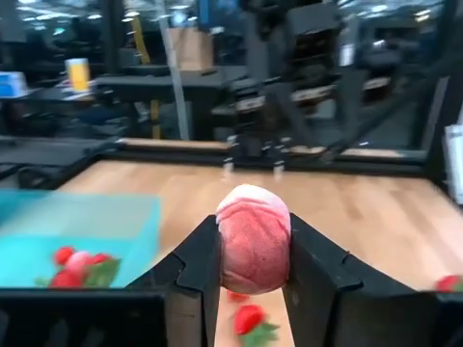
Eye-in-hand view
Prompt: The round pink fruit — depth in centimeters?
Response: 8.8cm.

Prompt: What's the round pink fruit's width in centimeters?
Response: 2.0cm.

Prompt: Give an estimate of the overall length of the round pink fruit. [centimeters]
Response: 3.2cm.

